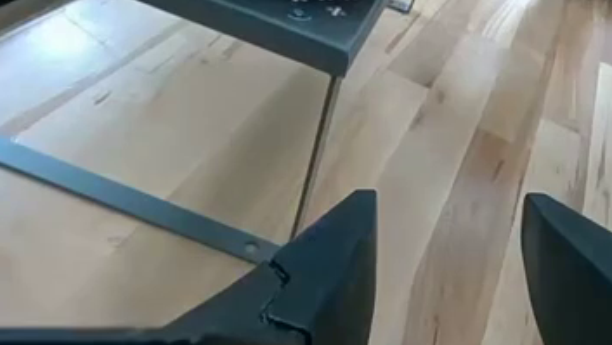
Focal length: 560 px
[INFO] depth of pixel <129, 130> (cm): 35.5
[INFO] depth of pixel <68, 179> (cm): 32.3
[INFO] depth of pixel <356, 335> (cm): 8.7
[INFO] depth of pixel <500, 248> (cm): 33.5
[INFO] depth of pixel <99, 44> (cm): 40.7
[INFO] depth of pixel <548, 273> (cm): 8.6
